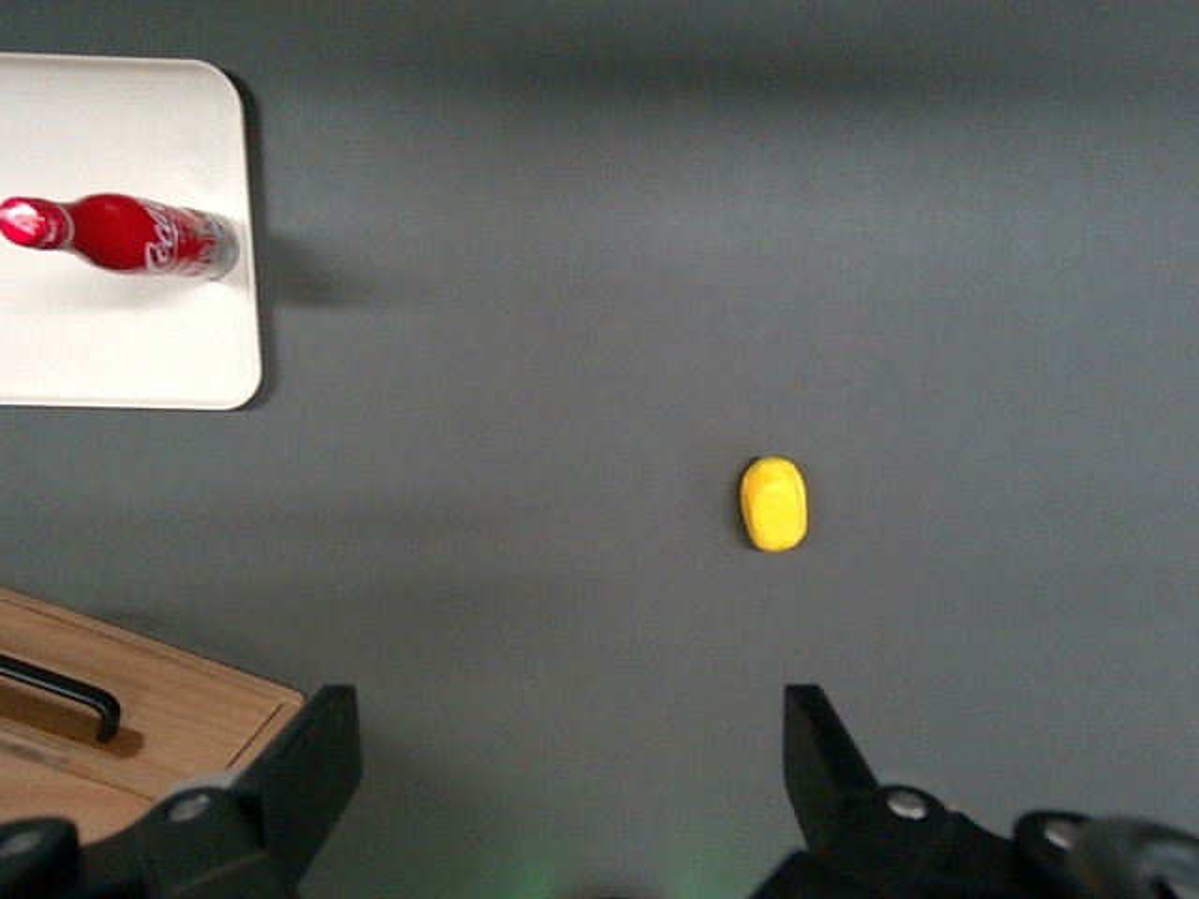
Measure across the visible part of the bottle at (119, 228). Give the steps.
Actual size: about 5.0 cm
Edges: (111, 271), (126, 195)
Apparent size = sqrt((126 - 111)^2 + (271 - 195)^2) = 77 px
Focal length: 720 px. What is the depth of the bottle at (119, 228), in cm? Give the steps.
Depth = focal length * actual size / apparent size = 720 * 5.0 / 77 = 46.8 cm
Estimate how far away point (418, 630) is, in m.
0.645
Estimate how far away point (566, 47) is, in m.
0.547
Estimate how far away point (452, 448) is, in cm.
61.1
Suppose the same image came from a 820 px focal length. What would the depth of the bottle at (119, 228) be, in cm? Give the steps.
Depth = focal length * actual size / apparent size = 820 * 5.0 / 77 = 53.2 cm
